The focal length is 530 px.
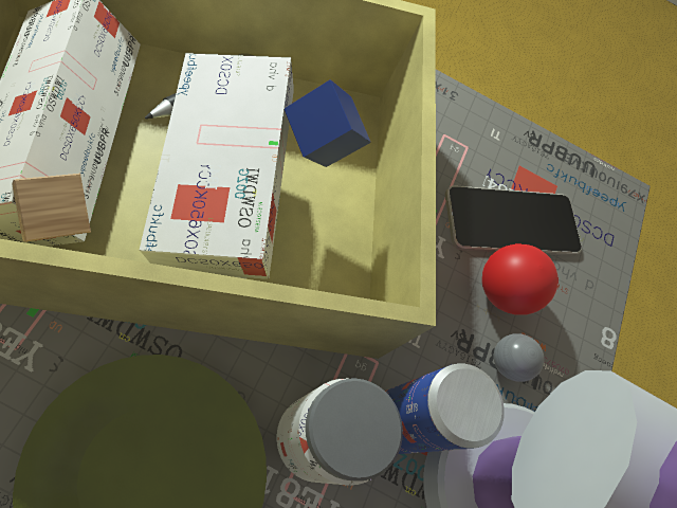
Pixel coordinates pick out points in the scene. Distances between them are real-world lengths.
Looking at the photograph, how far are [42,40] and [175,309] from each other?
0.25m

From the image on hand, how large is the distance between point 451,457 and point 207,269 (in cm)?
24.4

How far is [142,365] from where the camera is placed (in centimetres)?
40.9

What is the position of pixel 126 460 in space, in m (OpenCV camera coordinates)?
(-0.161, 0.157, 0.396)

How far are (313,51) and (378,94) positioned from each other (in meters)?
0.09

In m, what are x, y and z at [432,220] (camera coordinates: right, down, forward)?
(0.070, -0.025, 0.410)

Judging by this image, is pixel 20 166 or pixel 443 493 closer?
pixel 20 166

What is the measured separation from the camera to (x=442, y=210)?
0.56 meters

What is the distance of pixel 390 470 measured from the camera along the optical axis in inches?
17.78

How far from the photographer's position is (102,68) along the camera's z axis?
439 millimetres

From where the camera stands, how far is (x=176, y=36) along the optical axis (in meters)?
0.53

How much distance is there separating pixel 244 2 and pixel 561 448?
17.22 inches

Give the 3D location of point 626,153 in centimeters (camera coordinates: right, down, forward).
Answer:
(82.0, -28.5, 158.5)

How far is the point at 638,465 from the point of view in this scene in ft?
0.88

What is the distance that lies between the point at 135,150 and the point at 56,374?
212 millimetres

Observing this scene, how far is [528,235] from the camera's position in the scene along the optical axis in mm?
571

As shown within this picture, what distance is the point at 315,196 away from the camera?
52.6 centimetres

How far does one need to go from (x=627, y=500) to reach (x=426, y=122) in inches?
11.62

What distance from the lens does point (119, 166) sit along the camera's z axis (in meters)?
0.48
